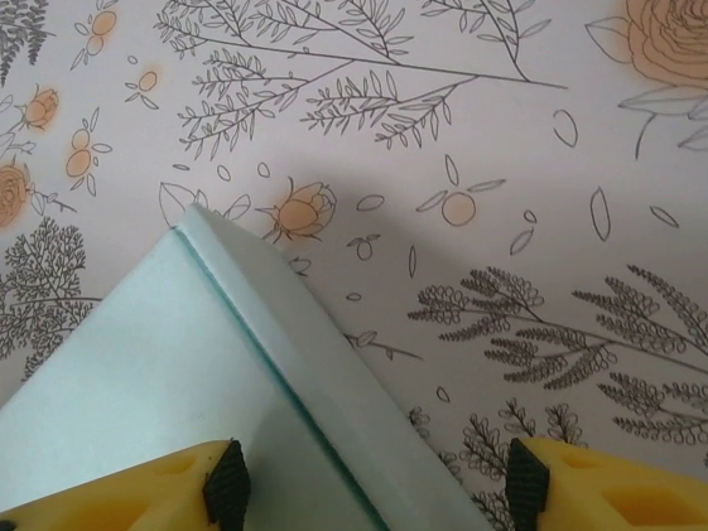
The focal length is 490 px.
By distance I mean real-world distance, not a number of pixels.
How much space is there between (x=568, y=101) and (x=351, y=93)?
2.49 inches

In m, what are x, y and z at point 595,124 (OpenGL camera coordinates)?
(0.061, 0.036, -0.122)

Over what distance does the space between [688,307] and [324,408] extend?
8.3 centimetres

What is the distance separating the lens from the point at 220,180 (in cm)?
16.6

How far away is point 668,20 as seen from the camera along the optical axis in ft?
0.396

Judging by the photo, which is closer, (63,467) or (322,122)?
(63,467)

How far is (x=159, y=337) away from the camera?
0.109m

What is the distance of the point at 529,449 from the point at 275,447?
0.047 meters

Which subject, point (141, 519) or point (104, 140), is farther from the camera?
point (104, 140)

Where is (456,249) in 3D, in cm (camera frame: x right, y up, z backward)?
(2.7, 0.4, -13.0)

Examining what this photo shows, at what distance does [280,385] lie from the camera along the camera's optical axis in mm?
96

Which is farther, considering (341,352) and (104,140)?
(104,140)

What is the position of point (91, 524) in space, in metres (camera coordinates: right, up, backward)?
(-0.037, -0.037, -0.070)

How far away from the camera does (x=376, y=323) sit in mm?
134

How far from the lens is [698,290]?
0.106 metres

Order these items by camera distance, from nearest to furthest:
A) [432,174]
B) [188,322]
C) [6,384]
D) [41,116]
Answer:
[188,322] → [432,174] → [6,384] → [41,116]

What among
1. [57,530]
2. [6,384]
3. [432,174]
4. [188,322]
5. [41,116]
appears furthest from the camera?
[41,116]

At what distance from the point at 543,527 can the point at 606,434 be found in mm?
42

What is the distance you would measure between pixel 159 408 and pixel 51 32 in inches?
7.78

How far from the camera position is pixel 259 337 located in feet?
0.327

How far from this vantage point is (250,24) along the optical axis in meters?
0.175

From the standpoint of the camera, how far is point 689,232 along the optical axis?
109 mm
